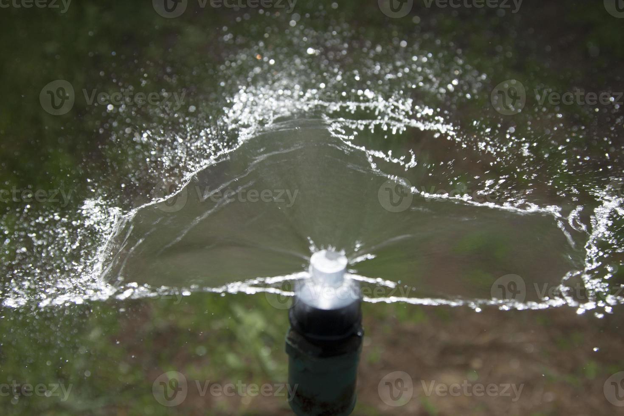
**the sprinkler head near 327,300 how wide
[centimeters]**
Close to 2.3 centimeters.

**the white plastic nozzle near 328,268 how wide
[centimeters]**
Close to 1.4 centimeters.

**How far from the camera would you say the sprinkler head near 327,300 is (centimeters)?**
About 31.5 centimeters.

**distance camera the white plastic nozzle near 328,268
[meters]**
The depth is 0.314 meters.

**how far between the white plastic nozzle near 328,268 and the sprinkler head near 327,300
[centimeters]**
They're about 1.2 centimeters apart.

